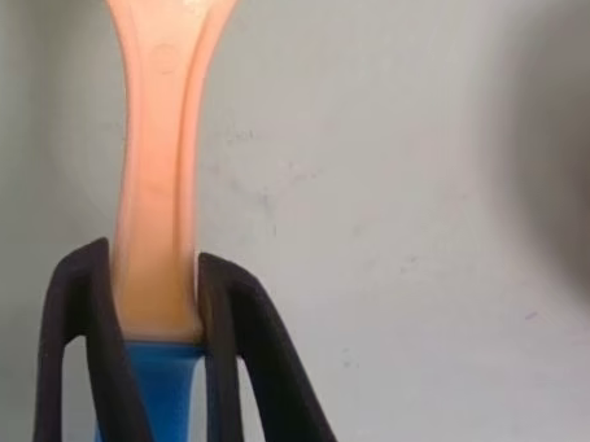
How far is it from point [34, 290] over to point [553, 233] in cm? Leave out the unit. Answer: 11.1
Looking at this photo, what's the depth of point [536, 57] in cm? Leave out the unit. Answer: 19.9
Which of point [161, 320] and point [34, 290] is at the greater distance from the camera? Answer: point [34, 290]
